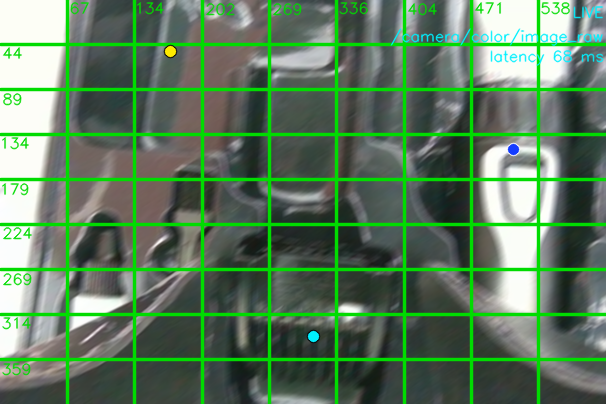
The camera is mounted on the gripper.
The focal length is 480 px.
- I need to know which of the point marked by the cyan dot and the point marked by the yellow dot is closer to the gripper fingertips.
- Considering the point marked by the cyan dot and the point marked by the yellow dot, the one nearest the gripper tips turns out to be the point marked by the cyan dot.
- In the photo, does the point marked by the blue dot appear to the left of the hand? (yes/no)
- No
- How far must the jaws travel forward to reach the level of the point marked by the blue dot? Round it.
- The fingertips would draw level with the point marked by the blue dot after a forward move of 3 cm.
